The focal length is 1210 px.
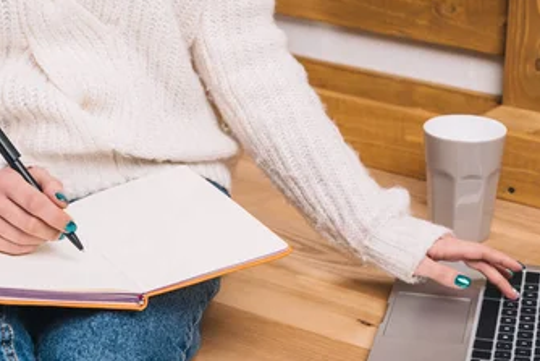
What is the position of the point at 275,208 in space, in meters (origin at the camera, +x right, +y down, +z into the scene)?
(0.01, 0.04, 1.63)

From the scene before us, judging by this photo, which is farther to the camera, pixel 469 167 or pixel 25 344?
pixel 469 167

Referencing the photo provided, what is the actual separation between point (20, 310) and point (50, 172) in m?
0.19

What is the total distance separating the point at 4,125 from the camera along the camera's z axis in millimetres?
1288

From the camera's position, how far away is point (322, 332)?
130 centimetres

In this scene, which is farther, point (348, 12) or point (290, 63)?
point (348, 12)

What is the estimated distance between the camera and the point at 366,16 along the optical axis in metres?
1.77

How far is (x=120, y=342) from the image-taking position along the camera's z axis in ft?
3.57

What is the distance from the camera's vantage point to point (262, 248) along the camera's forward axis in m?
1.15

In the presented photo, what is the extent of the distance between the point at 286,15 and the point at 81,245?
84 cm

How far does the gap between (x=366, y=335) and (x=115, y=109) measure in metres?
0.36

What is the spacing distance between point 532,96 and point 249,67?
48 cm

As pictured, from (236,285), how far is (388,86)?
52 centimetres

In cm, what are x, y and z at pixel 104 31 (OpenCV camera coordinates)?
(-17, -16, 128)

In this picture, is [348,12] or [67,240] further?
[348,12]

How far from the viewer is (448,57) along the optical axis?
5.70 feet

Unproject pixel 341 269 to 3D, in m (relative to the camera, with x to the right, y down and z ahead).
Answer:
(0.09, 0.11, 1.44)

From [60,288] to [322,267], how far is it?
0.46m

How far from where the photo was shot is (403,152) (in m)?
1.72

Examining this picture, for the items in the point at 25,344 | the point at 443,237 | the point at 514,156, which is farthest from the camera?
the point at 514,156

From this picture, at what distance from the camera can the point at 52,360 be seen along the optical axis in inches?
42.1

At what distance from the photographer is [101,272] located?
1.10m

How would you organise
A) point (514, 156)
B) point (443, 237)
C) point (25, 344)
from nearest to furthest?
1. point (25, 344)
2. point (443, 237)
3. point (514, 156)
